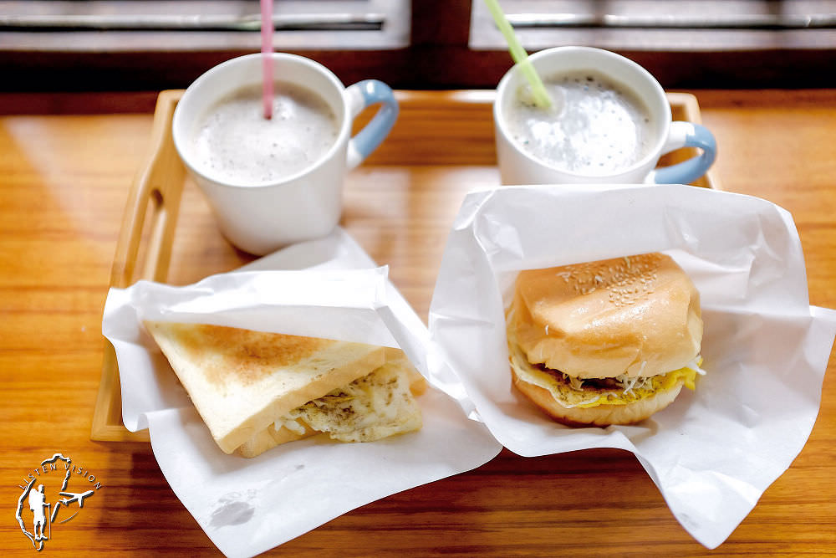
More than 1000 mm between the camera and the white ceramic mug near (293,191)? No
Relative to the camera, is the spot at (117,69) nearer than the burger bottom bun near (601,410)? No
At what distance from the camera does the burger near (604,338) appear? About 51.2 cm from the camera.
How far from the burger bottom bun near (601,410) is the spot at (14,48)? Somewhere around 41.2 cm.
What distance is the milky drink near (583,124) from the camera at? Depth: 57.5 cm.
